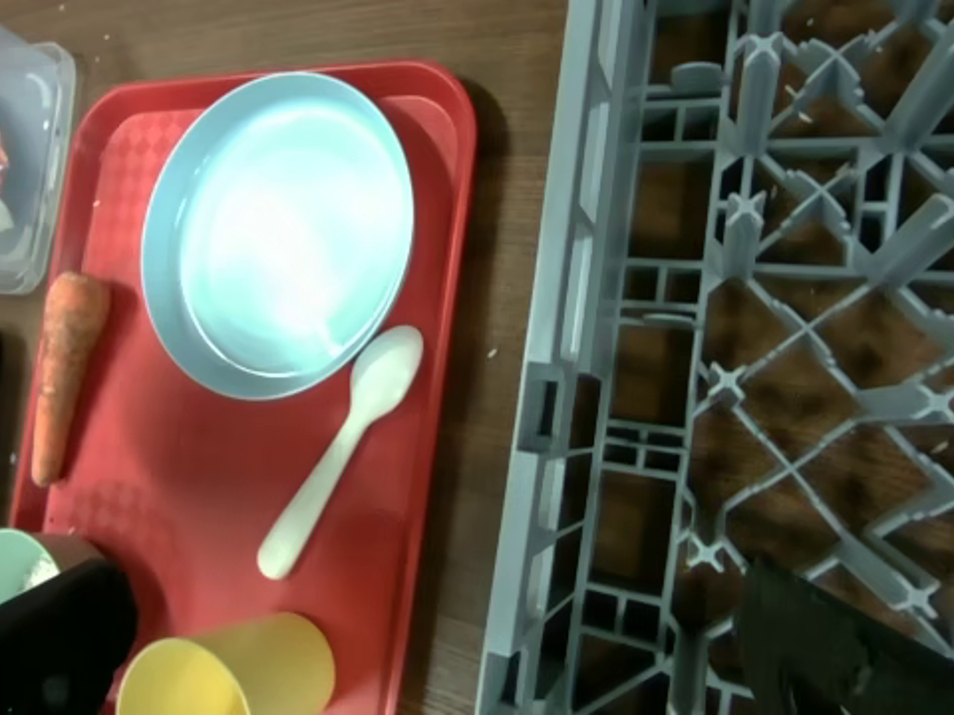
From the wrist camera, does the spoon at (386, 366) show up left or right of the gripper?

The answer is left.

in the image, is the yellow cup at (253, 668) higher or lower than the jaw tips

In the image, the yellow cup at (253, 668) appears lower than the jaw tips.

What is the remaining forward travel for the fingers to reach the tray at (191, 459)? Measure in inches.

That'd be 10.1 inches.

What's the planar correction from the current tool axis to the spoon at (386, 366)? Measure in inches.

To center the spoon at (386, 366) on the tool axis, the gripper moves 1.0 inches to the left and 2.8 inches down.

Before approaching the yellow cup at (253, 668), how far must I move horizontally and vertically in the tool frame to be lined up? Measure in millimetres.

The in-plane displacement from the gripper axis to the yellow cup at (253, 668) amounts to 79 millimetres to the left and 172 millimetres down.

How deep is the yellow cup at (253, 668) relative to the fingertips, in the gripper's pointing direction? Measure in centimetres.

I'd say 12.8 centimetres.

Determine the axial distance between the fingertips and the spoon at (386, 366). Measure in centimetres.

22.7 centimetres in the pointing direction.

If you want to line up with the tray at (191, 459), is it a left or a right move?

It's left for the tray at (191, 459).

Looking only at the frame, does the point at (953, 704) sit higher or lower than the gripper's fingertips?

The point at (953, 704) is lower in the frame.

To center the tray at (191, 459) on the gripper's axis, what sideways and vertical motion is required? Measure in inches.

The sideways and vertical offset from the gripper's axis to the tray at (191, 459) is 5.8 inches to the left and 5.8 inches down.

